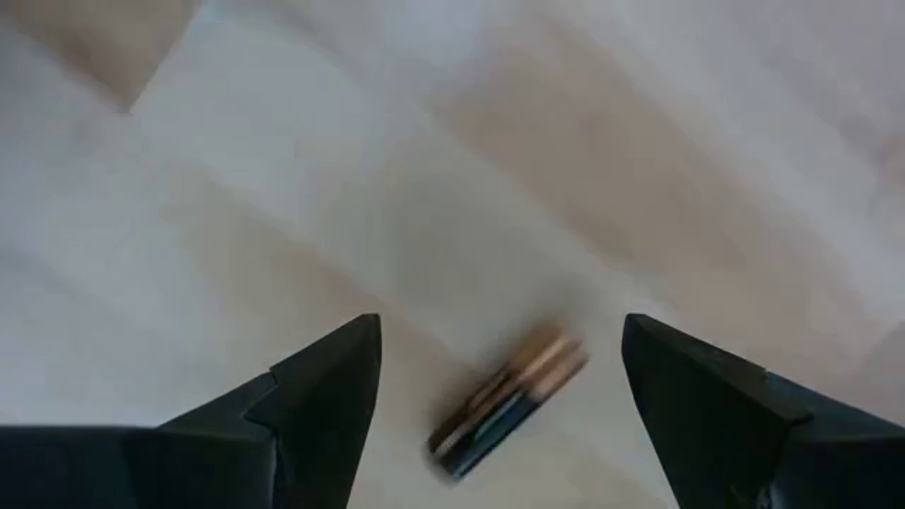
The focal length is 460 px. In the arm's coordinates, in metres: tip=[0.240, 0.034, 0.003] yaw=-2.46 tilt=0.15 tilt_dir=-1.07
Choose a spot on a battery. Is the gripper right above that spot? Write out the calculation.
Battery: pixel (505, 396)
Where the gripper would land: (496, 319)
Gap right in the image ≈ 0.003 m
Gap up in the image ≈ -0.020 m
Image right, in the arm's axes = (cos(yaw), sin(yaw)) = (cos(-2.46), sin(-2.46)) = (-0.777, -0.630)
Image up, in the arm's axes = (-sin(yaw), cos(yaw)) = (0.630, -0.777)
Move = gap right · image right + gap up · image up = 0.003 · (-0.777, -0.630) + (-0.020) · (0.630, -0.777) = (-0.015, 0.014) m
Goal = tip + move = (0.240, 0.034) + (-0.015, 0.014) = (0.225, 0.048) m
Distance to move = √((-0.015)² + 0.014²) = 0.021 m
Lined up (within 0.02 m)? 0.021 ≥ 0.02, so no
